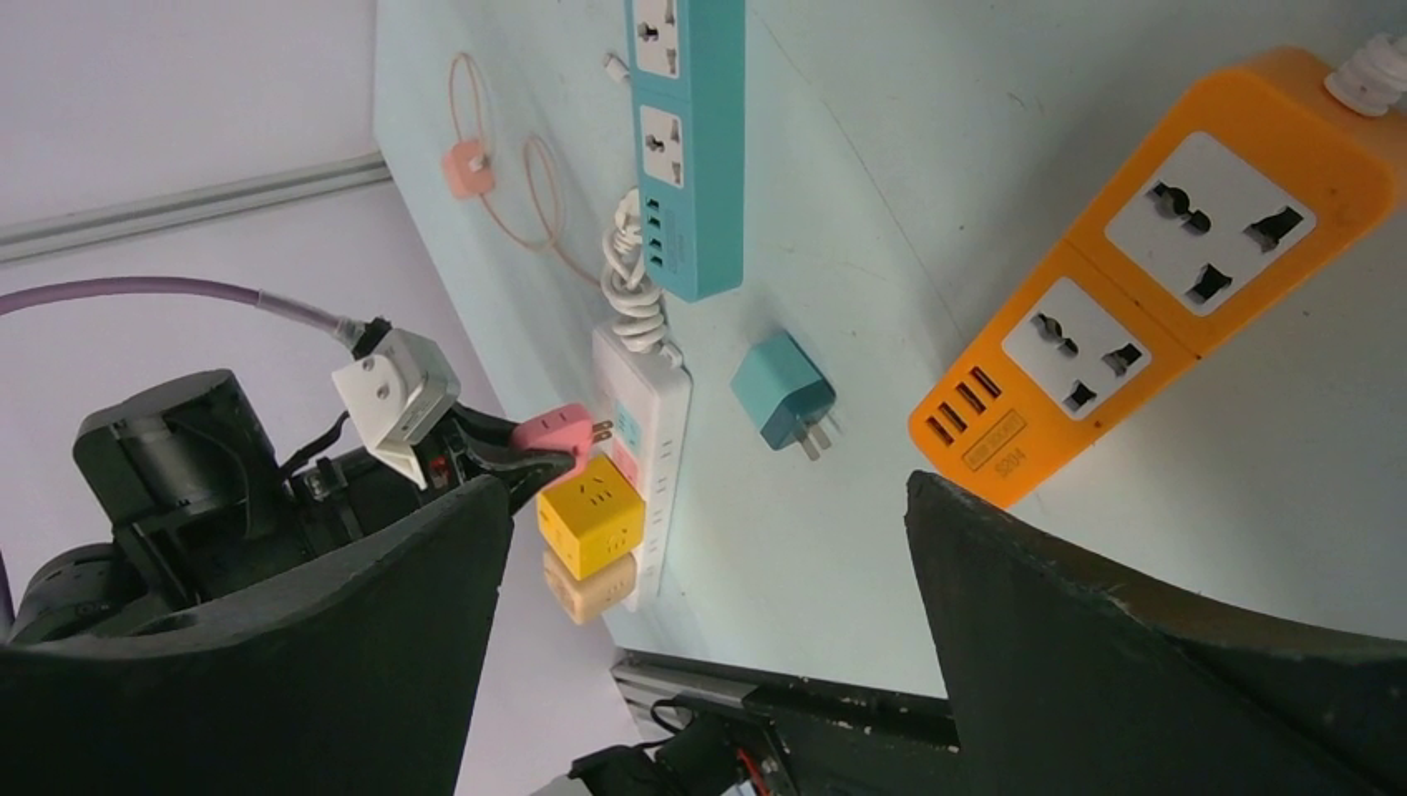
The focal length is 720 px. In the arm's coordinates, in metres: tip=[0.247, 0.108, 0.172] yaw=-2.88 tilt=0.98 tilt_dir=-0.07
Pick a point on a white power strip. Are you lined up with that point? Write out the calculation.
White power strip: at (642, 382)
Where the gripper would land if it went straight down: (1055, 317)
Gap right in the image ≈ -0.242 m
Gap up in the image ≈ -0.153 m
Image right, in the arm's axes = (cos(yaw), sin(yaw)) = (cos(-2.88), sin(-2.88)) = (-0.966, -0.259)
Image up, in the arm's axes = (-sin(yaw), cos(yaw)) = (0.259, -0.966)
Move = gap right × image right + gap up × image up = -0.242 × (-0.966, -0.259) + (-0.153) × (0.259, -0.966) = (0.194, 0.210) m
Target = tip + move = (0.247, 0.108) + (0.194, 0.210) = (0.441, 0.318) m
Length of the move = √(0.194² + 0.210²) = 0.286 m
Lined up (within 0.02 m)? 0.286 ≥ 0.02, so no
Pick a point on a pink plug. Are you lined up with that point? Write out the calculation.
Pink plug: at (564, 431)
Where the gripper would land if it went straight down: (1055, 317)
Gap right in the image ≈ -0.264 m
Gap up in the image ≈ -0.184 m
Image right, in the arm's axes = (cos(yaw), sin(yaw)) = (cos(-2.88), sin(-2.88)) = (-0.966, -0.259)
Image up, in the arm's axes = (-sin(yaw), cos(yaw)) = (0.259, -0.966)
Move = gap right × image right + gap up × image up = -0.264 × (-0.966, -0.259) + (-0.184) × (0.259, -0.966) = (0.207, 0.246) m
Target = tip + move = (0.247, 0.108) + (0.207, 0.246) = (0.454, 0.354) m
Length of the move = √(0.207² + 0.246²) = 0.322 m
Lined up (within 0.02 m)? 0.322 ≥ 0.02, so no
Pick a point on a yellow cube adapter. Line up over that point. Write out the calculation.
Yellow cube adapter: at (588, 506)
Where the gripper would land if it went straight down: (1055, 317)
Gap right in the image ≈ -0.270 m
Gap up in the image ≈ -0.262 m
Image right, in the arm's axes = (cos(yaw), sin(yaw)) = (cos(-2.88), sin(-2.88)) = (-0.966, -0.259)
Image up, in the arm's axes = (-sin(yaw), cos(yaw)) = (0.259, -0.966)
Move = gap right × image right + gap up × image up = -0.270 × (-0.966, -0.259) + (-0.262) × (0.259, -0.966) = (0.193, 0.323) m
Target = tip + move = (0.247, 0.108) + (0.193, 0.323) = (0.440, 0.431) m
Length of the move = √(0.193² + 0.323²) = 0.376 m
Lined up before the move (within 0.02 m)? 0.376 ≥ 0.02, so no
